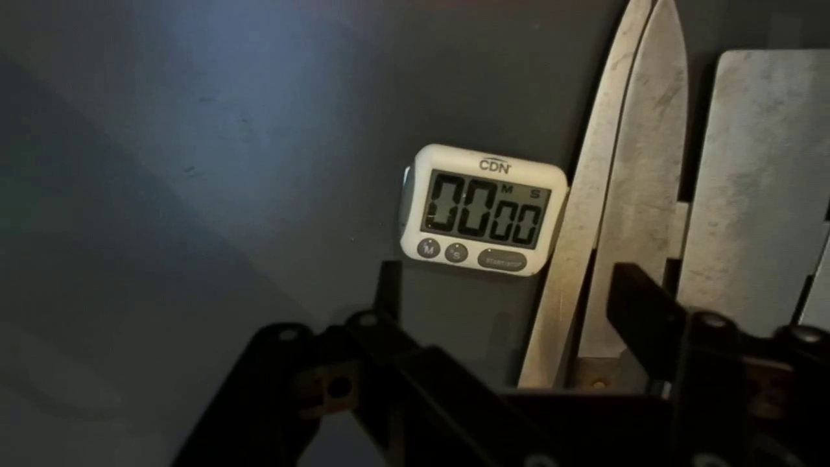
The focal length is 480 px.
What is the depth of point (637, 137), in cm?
25.3
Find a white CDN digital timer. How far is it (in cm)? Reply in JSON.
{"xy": [483, 158], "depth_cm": 23.7}
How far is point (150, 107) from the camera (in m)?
0.25
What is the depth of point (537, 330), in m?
0.29
